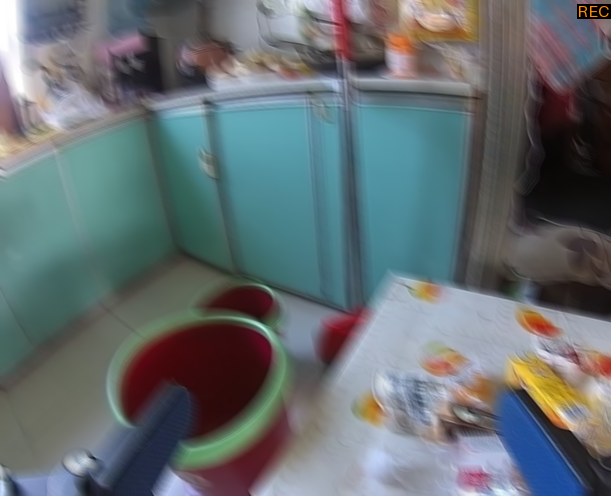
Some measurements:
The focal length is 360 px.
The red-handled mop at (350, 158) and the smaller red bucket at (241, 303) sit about 52.0cm from each other.
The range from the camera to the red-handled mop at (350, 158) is 76.3cm.
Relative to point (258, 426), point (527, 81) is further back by 6.2cm.
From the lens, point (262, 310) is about 99.9cm away.
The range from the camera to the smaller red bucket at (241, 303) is 101.8cm.
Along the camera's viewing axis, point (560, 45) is 42.7cm out.
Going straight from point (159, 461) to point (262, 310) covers 92.7cm.
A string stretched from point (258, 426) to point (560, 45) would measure 72.9cm.
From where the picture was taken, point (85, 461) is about 6.6cm away.
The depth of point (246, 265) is 141.0cm.
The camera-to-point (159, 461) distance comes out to 8.2cm.
